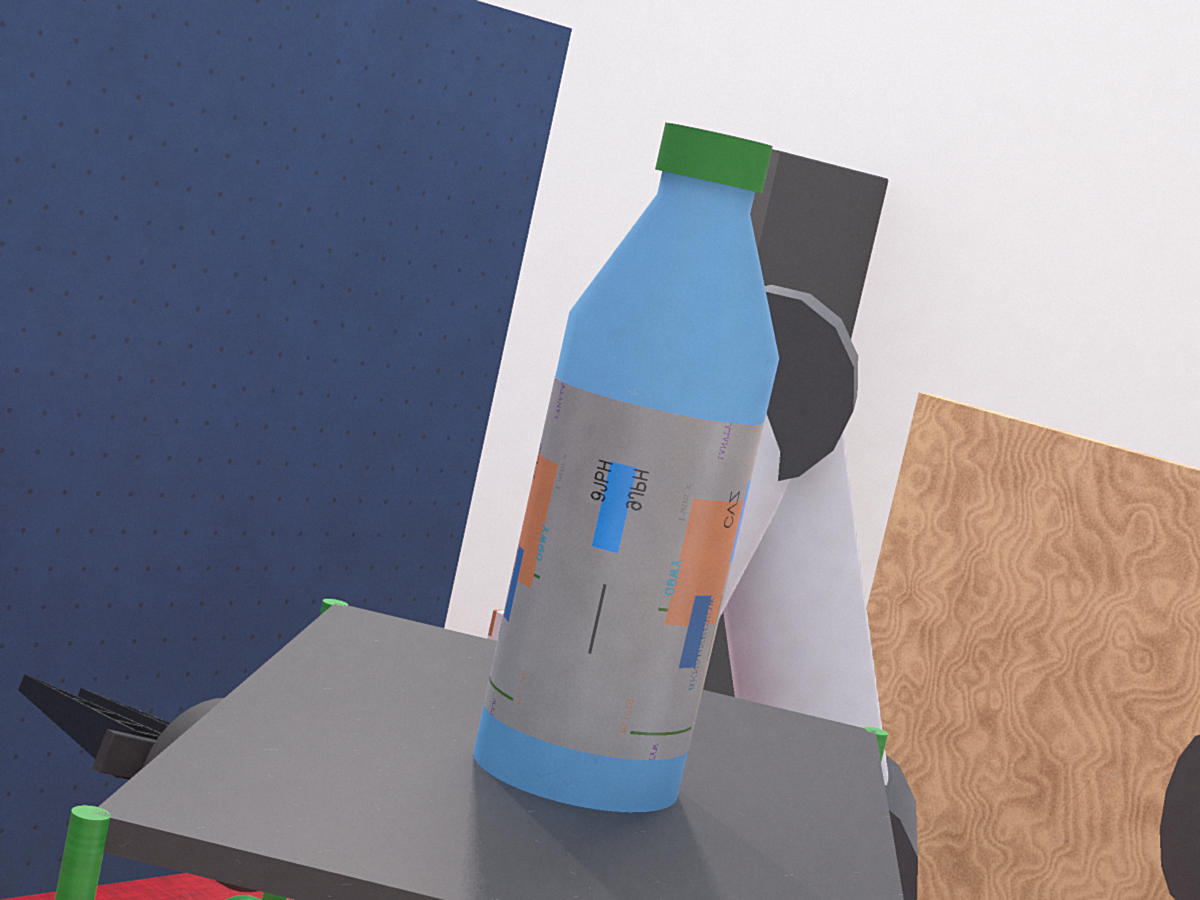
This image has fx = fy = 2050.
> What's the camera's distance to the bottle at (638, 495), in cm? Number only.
54.0
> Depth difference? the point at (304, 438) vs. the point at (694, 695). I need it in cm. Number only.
103.0
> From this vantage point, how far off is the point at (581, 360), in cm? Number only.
54.7
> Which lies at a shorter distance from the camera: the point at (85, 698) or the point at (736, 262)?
point at (736, 262)
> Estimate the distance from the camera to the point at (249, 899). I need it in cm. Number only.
109.9
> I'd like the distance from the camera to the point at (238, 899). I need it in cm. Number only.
109.8
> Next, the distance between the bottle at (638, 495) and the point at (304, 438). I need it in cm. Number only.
108.2
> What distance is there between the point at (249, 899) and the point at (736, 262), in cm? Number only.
66.5
